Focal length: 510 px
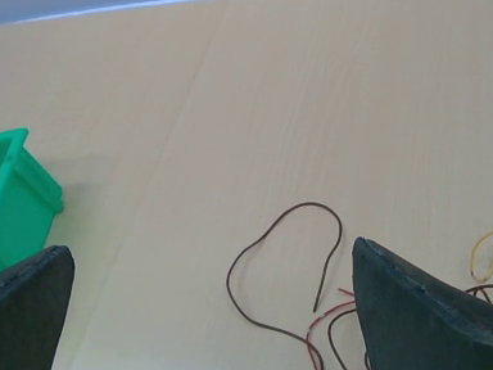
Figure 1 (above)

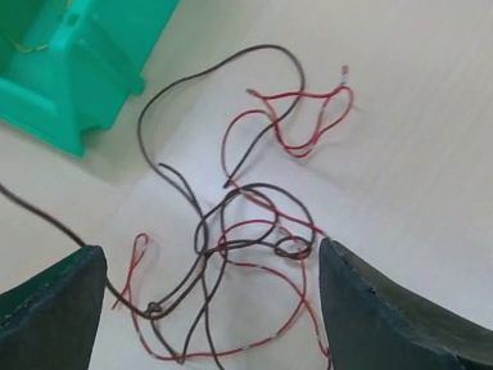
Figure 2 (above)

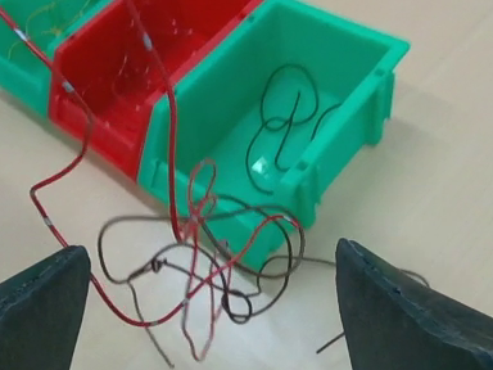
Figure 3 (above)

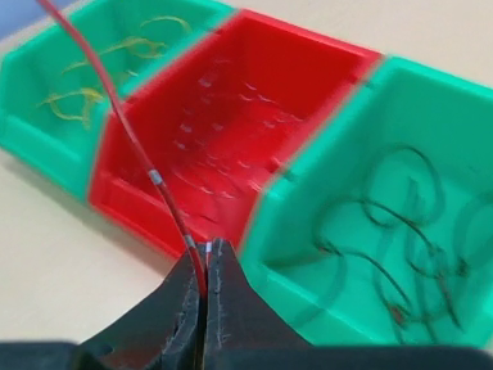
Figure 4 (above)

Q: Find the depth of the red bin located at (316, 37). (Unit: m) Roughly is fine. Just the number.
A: 0.36
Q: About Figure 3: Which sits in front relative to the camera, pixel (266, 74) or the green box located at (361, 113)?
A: green box located at (361, 113)
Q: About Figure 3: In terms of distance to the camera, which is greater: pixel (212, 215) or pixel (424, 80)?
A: pixel (424, 80)
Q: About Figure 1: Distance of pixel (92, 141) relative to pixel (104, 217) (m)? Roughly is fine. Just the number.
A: 0.11
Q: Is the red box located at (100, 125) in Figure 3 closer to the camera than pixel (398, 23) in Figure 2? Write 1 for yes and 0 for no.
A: 0
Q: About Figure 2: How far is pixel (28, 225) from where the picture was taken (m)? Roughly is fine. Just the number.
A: 0.31
